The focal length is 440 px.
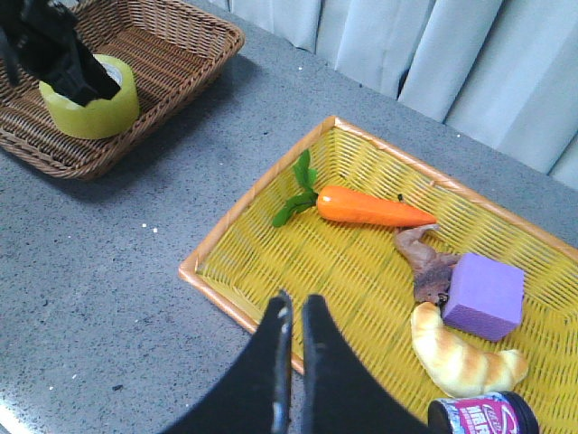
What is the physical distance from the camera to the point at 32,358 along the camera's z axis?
16.38 inches

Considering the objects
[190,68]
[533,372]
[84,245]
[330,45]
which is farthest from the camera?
[330,45]

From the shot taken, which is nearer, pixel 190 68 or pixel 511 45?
pixel 511 45

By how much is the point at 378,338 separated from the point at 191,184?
288mm

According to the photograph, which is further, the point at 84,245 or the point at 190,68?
the point at 190,68

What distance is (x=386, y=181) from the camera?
1.780 feet

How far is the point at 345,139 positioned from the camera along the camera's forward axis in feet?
1.82

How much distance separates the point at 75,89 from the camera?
1.362ft

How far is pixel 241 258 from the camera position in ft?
1.54

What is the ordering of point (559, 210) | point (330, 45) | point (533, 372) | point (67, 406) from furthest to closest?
point (330, 45) > point (559, 210) > point (533, 372) > point (67, 406)

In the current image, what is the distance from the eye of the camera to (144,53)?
0.67m

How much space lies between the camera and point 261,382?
0.07m

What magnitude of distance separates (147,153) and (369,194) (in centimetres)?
29.1

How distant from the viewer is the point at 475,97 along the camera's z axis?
0.63 m

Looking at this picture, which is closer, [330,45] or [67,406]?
[67,406]

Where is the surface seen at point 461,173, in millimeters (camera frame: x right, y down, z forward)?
(234, -48, 614)

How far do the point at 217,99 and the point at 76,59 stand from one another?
0.25m

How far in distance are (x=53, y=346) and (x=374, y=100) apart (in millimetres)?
530

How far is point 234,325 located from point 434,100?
43.2 cm

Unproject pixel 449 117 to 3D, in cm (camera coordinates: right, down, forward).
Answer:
(23.7, -13.6, 67.1)

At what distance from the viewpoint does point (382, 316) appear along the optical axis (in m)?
0.47

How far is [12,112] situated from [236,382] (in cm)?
62.7

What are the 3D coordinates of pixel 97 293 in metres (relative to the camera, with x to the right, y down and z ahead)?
(-0.201, 0.088, 0.459)
